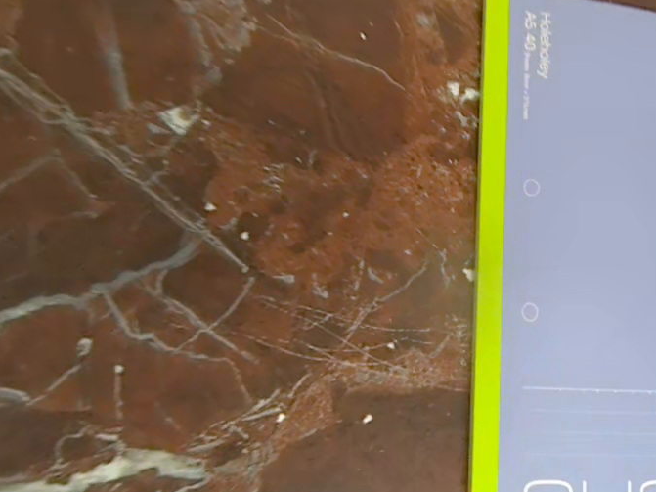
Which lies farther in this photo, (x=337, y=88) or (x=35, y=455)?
(x=337, y=88)

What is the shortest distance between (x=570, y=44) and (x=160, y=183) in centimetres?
17.3

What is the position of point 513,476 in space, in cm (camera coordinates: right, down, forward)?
(7.1, 8.0, 24.4)

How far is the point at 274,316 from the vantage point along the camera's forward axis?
0.248 metres

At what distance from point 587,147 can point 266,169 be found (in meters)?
0.133

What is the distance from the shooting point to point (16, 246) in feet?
0.798

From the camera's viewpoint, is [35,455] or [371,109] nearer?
[35,455]

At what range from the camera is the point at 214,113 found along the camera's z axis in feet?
0.839

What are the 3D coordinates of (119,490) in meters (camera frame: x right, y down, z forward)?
(-0.063, 0.072, 0.237)

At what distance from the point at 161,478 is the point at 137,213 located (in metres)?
0.083

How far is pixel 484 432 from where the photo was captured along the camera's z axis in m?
0.245

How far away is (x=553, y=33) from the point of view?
0.266m

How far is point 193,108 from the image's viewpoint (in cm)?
25.5

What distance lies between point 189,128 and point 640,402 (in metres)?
0.204

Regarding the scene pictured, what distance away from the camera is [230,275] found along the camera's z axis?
24.8 cm

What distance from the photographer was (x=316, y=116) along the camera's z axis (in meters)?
0.260
